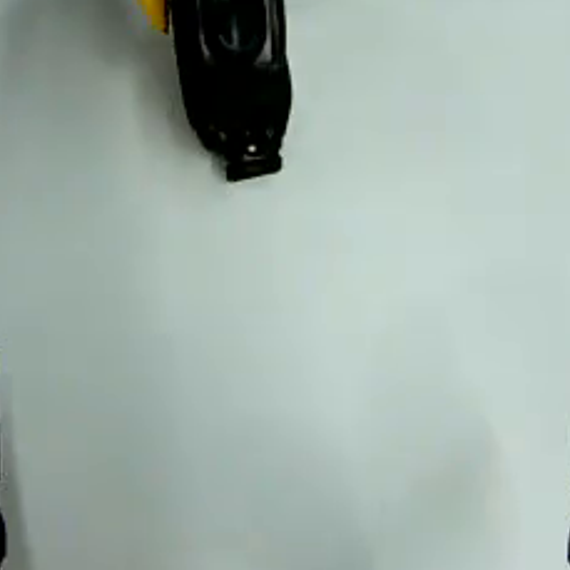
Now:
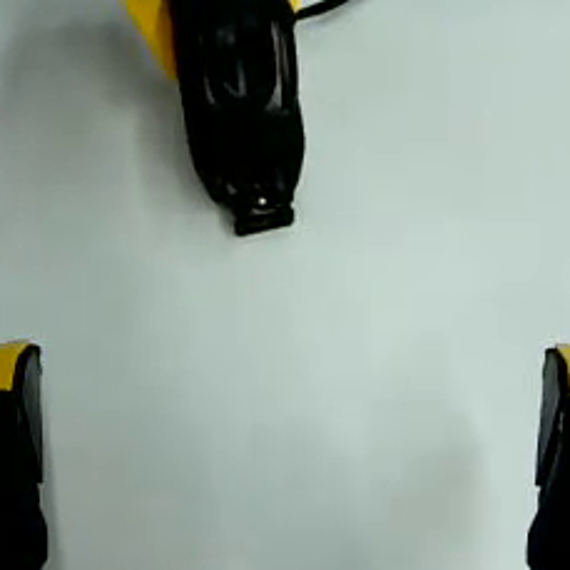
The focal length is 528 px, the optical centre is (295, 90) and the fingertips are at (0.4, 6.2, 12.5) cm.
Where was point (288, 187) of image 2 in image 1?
[277, 135]
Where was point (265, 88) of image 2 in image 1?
[256, 42]
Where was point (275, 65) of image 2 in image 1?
[265, 23]
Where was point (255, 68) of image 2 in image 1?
[247, 22]
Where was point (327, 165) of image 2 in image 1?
[313, 125]
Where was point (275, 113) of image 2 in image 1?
[265, 66]
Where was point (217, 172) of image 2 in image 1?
[210, 121]
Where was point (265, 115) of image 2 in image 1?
[255, 69]
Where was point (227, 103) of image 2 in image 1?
[221, 56]
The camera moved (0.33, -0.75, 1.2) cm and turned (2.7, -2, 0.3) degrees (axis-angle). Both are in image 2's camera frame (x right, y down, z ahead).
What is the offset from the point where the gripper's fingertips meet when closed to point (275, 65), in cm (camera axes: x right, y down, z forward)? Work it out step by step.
Match in image 1: (265, 23)
Lens distortion: small
Without the rotation = (265, 23) rotated by (-2.7, 2, -0.3) degrees = (283, 48)
Disparity in y = 48 − 65 = -17 px
Pixels from centre = 48 − 90 = -42 px
Depth = (focal length × move down − pixels from centre × move ahead) / disparity = (528 × (-0.75) − (-42) × 1.2) / (-17) = (-396 − (-50.4)) / (-17) = -345.6 / (-17) = 20.3 cm
Right of the camera = (x − centre x) × depth / focal length = (275 − 295) × 20.3 / 528 = -0.8 cm
Down from the camera = (y − centre y) × depth / focal length = (65 − 90) × 20.3 / 528 = -1.0 cm
Offset = (right, down, depth) − fingertips = (-0.8, -1.0, 20.3) − (0.4, 6.2, 12.5) = (-1.2, -7.2, 7.8) cm
Between the fingers? no
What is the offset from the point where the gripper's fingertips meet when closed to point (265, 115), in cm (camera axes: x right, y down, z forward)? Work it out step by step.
Match in image 1: (255, 69)
Lens distortion: small
Without the rotation = (255, 69) rotated by (-2.7, 2, -0.3) degrees = (273, 94)
Disparity in y = 94 − 115 = -21 px
Pixels from centre = 94 − 90 = 4 px
Depth = (focal length × move down − pixels from centre × move ahead) / disparity = (528 × (-0.75) − 4 × 1.2) / (-21) = (-396 − 4.8) / (-21) = -400.8 / (-21) = 19.1 cm
Right of the camera = (x − centre x) × depth / focal length = (265 − 295) × 19.1 / 528 = -1.1 cm
Down from the camera = (y − centre y) × depth / focal length = (115 − 90) × 19.1 / 528 = 0.9 cm
Offset = (right, down, depth) − fingertips = (-1.1, 0.9, 19.1) − (0.4, 6.2, 12.5) = (-1.5, -5.3, 6.6) cm
Between the fingers? no
